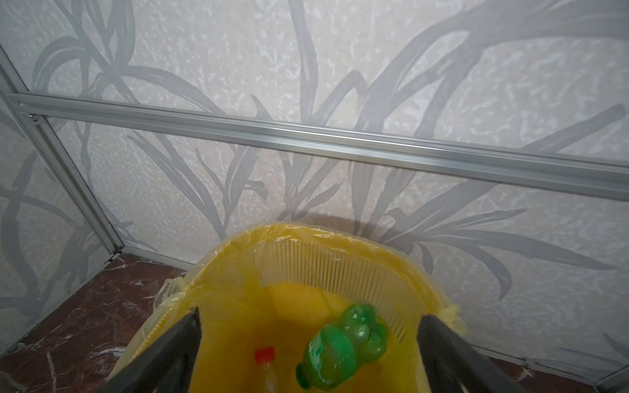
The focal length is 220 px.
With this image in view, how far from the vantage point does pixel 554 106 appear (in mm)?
242

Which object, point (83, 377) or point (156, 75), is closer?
point (156, 75)

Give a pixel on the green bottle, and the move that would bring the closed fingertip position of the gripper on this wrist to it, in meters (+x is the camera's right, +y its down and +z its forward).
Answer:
[343,350], offset (0.048, 0.129, 0.184)

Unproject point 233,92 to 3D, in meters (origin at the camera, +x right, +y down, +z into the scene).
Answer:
(-0.110, -0.151, 0.337)

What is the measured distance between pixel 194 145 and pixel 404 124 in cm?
35.8

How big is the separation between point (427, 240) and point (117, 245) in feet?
2.731

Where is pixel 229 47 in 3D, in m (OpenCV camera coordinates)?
(-0.105, -0.194, 0.304)

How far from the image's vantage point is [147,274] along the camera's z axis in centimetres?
58.3

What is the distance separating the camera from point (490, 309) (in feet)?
1.370

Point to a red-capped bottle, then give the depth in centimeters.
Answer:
(265,357), 37.5 centimeters

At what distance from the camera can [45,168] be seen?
1.666 feet

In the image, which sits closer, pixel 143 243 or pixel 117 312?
pixel 117 312

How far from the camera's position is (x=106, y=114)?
408mm

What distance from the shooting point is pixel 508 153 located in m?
0.266

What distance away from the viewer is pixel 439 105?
271 mm

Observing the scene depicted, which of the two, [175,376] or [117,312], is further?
[117,312]

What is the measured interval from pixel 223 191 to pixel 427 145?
36.9 centimetres

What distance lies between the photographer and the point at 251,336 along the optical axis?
0.339 meters

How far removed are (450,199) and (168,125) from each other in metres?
0.468
